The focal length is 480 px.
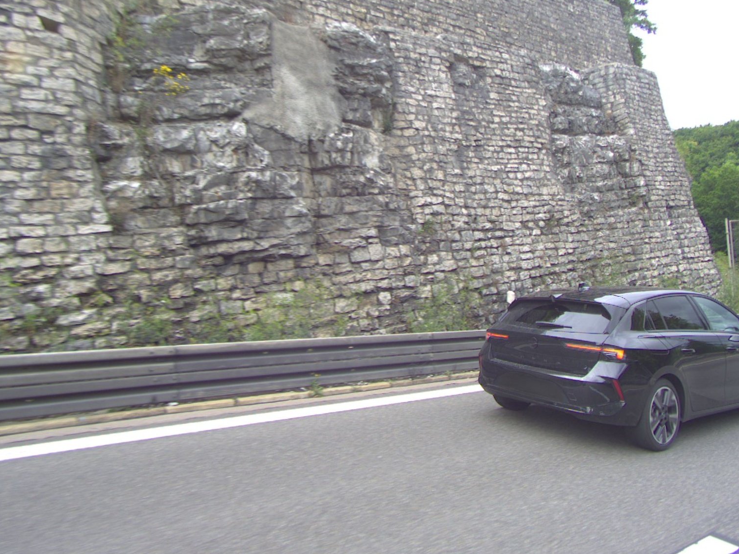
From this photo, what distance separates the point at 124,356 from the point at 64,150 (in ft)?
9.34

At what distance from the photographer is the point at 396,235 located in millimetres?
9201

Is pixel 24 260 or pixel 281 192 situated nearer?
pixel 24 260

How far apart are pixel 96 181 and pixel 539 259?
368 inches

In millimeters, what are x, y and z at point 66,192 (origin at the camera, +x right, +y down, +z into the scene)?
(-3954, -1061, 6032)

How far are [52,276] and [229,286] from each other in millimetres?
2263

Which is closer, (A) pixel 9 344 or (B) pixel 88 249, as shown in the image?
(A) pixel 9 344

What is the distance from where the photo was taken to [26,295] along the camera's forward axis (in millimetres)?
5575

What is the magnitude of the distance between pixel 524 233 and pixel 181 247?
7878 millimetres

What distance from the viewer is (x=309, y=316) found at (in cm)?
756

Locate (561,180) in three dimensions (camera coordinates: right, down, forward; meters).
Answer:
(5.02, -2.44, 13.14)

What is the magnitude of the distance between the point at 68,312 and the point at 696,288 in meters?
17.1

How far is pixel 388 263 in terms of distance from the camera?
892 centimetres

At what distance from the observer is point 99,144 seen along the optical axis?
6439 millimetres

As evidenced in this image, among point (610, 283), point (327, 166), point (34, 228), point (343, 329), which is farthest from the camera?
point (610, 283)

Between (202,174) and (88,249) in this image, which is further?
(202,174)

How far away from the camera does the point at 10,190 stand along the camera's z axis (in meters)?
5.66

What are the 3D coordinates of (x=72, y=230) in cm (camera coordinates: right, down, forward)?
(-385, -58, 602)

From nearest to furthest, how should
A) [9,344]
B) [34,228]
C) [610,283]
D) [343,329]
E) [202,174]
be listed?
1. [9,344]
2. [34,228]
3. [202,174]
4. [343,329]
5. [610,283]

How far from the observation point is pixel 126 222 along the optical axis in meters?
6.45

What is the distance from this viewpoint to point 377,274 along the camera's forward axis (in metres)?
8.79

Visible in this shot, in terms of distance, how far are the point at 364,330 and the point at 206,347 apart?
126 inches

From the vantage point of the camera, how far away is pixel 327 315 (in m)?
7.99
